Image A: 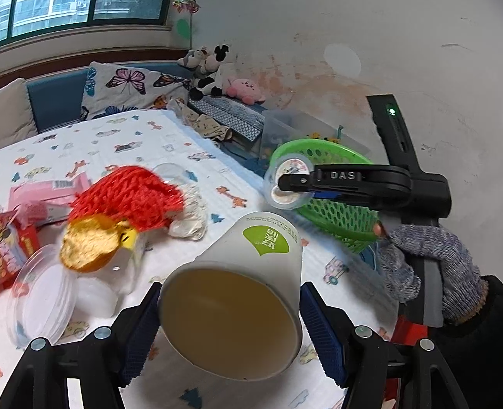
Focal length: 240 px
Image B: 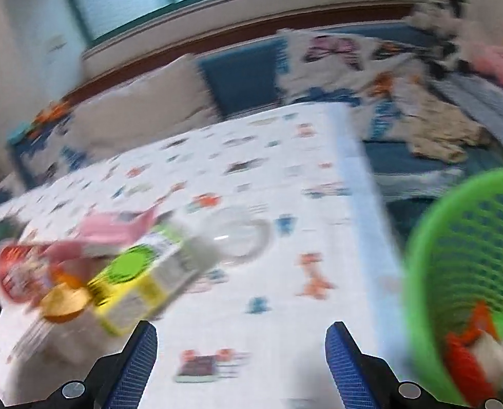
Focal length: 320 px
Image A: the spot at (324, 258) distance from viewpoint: 11 inches
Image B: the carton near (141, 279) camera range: 10 inches
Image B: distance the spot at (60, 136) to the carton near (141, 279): 53 inches
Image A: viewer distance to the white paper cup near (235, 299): 3 inches
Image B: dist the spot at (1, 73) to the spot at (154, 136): 46 inches
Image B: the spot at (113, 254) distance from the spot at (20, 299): 5 inches
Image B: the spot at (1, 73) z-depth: 50 inches
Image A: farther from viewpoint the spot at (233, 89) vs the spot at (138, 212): the spot at (233, 89)
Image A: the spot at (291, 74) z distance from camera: 43 inches
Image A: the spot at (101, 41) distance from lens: 48 inches
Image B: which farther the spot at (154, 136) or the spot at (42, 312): the spot at (154, 136)
